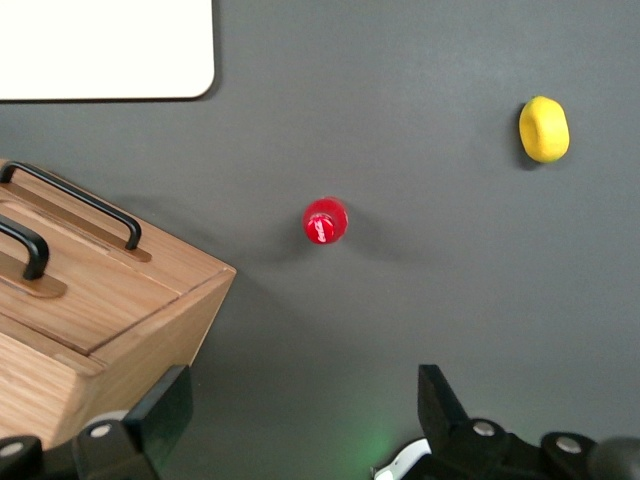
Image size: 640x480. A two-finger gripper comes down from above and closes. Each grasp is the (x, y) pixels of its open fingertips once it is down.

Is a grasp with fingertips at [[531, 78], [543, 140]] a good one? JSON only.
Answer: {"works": false, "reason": "finger_hits_object"}

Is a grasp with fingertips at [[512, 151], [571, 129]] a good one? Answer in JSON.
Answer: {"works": true}

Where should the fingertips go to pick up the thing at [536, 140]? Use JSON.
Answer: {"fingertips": [[519, 160], [562, 103]]}

